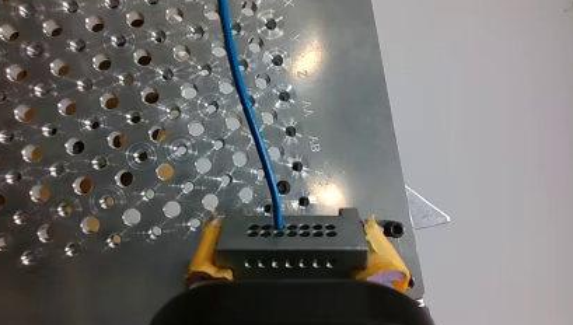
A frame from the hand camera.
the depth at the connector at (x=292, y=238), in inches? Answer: 4.5
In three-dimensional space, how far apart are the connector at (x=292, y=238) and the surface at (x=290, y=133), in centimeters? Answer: 12.8
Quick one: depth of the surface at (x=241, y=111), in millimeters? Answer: 231
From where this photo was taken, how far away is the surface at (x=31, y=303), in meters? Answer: 0.204
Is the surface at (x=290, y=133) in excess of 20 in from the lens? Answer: no
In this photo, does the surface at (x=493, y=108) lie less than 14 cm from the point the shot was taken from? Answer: no
